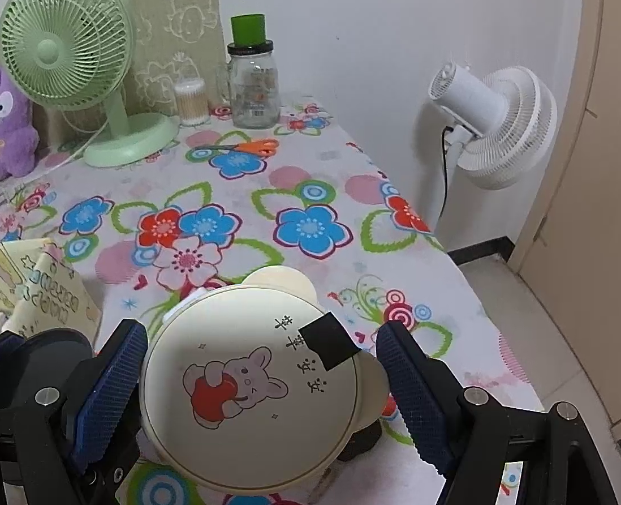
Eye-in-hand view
### Could you estimate how far the flowered table located at 310,230 is from the camera?
1. 0.361 meters
2. 0.185 meters
3. 0.094 meters
1. 0.361 meters

### Could you estimate how far the spot at 214,469 is from the camera?
1. 0.045 meters
2. 0.173 meters
3. 0.088 meters
4. 0.340 meters
3. 0.088 meters

### Could you estimate how far the cream round case located at 251,389 is from the camera?
1. 0.011 meters
2. 0.048 meters
3. 0.023 meters
4. 0.102 meters
4. 0.102 meters

